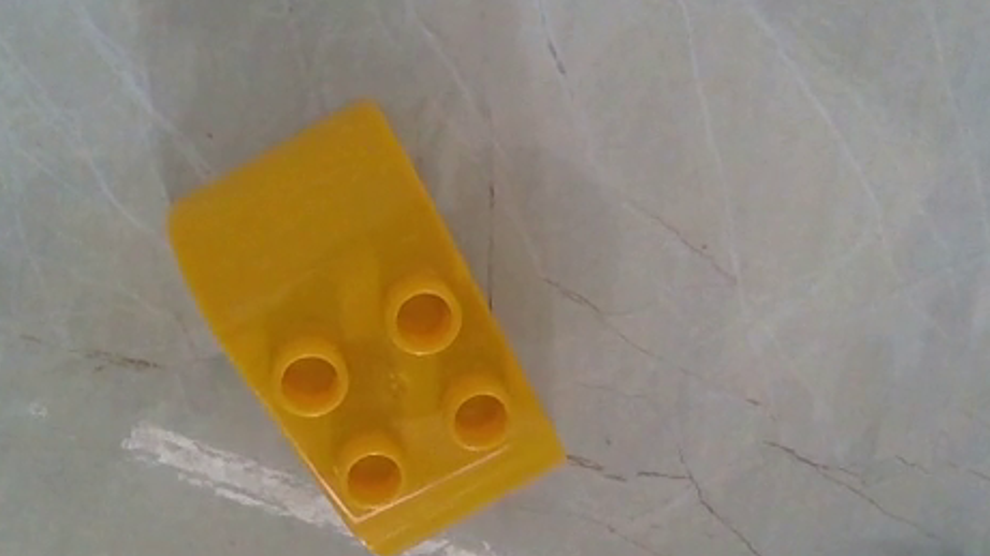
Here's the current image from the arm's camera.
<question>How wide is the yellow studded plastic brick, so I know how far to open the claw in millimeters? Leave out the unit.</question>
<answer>31</answer>
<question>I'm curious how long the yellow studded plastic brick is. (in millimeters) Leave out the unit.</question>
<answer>58</answer>
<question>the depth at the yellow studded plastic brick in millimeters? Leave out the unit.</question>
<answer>107</answer>
